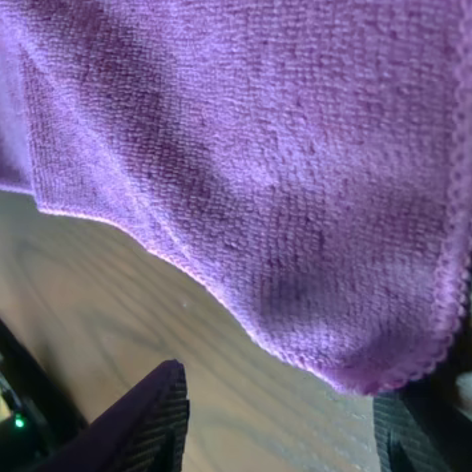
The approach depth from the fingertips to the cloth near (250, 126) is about 15 mm.
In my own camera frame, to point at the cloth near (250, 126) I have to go up.
